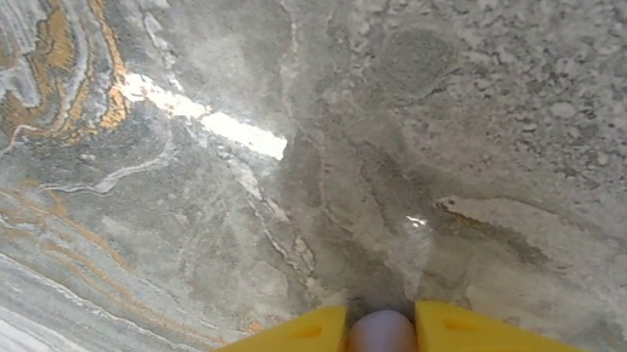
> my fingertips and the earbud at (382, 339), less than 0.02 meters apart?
Yes.
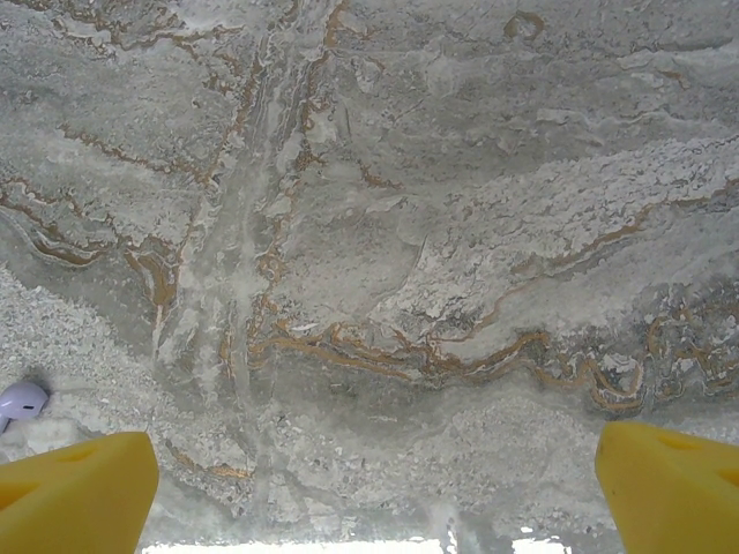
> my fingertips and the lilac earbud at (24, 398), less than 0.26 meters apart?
Yes.
